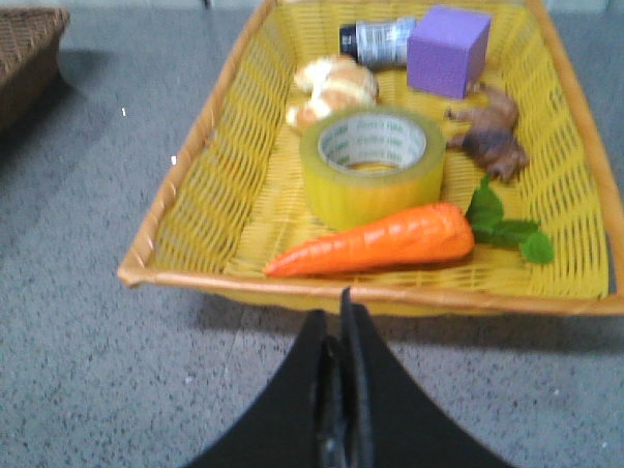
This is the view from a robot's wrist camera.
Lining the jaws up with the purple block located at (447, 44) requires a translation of 10 cm to the right and 5 cm up.
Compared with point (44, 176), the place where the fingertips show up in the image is lower.
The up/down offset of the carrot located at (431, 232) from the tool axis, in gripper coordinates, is 6 cm down.
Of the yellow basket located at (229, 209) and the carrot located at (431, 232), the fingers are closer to the carrot.
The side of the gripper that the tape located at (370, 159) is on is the right.
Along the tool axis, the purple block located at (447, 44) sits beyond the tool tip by 38 cm.
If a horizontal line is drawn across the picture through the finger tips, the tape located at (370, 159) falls above it.
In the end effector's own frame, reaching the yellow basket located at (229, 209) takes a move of 8 cm to the left, 6 cm down and 26 cm forward.
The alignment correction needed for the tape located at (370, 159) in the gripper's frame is 3 cm to the right and 4 cm down.
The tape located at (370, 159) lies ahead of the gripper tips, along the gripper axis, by 33 cm.
